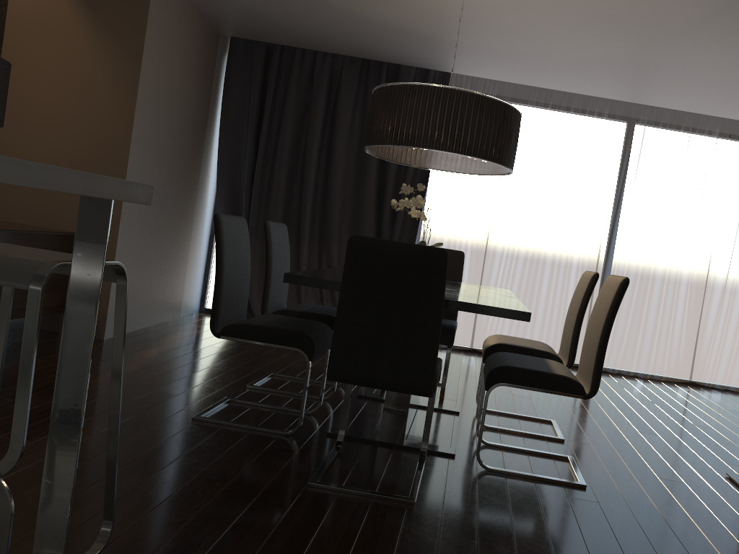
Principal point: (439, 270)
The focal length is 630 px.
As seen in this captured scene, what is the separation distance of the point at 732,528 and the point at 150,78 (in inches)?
171

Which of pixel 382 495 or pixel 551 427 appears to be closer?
pixel 382 495

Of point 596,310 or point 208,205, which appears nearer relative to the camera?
point 596,310

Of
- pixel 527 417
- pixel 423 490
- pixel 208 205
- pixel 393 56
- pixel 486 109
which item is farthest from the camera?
pixel 208 205

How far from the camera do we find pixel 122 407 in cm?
295

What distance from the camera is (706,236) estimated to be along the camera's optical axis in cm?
621

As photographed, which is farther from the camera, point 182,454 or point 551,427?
point 551,427

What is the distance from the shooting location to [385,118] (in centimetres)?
310

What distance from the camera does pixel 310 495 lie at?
90.9 inches

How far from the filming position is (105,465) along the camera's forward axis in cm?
229

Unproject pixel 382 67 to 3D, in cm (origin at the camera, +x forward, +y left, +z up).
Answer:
(578, 52, 185)

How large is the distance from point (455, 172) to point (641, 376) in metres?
3.51

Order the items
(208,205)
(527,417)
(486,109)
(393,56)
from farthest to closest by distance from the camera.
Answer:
(208,205) → (393,56) → (527,417) → (486,109)

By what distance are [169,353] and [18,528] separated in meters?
2.48

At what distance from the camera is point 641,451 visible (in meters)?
3.60

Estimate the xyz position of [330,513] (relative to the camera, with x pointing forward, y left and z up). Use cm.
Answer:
(219, 37, -84)

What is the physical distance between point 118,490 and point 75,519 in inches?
8.9

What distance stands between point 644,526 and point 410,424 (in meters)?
1.26

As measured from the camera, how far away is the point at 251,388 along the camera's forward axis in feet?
11.9

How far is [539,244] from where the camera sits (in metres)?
6.13

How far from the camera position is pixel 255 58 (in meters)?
5.75

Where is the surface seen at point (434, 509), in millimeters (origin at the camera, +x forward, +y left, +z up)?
(2358, 20, -888)

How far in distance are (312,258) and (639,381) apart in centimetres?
329
